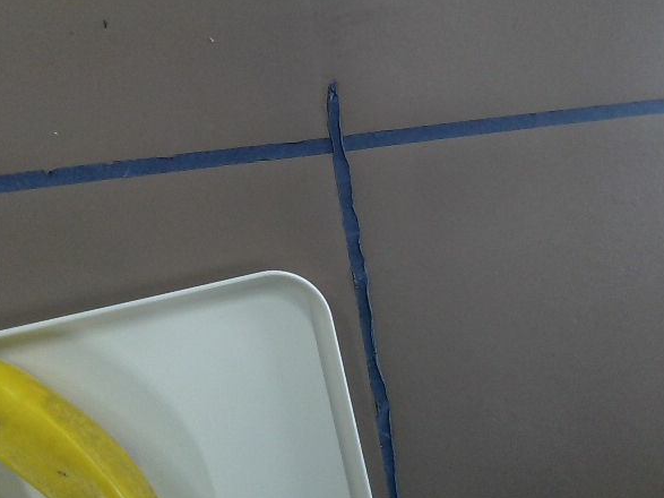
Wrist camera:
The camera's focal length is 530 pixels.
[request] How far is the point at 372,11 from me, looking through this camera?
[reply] 33.8 cm.
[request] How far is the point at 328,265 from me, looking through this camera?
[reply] 32.3 cm.
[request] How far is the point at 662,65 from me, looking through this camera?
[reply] 37.7 cm.
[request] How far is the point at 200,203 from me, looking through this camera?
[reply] 31.1 cm.
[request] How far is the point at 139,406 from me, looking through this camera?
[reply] 29.7 cm.
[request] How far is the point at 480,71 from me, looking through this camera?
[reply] 35.0 cm.
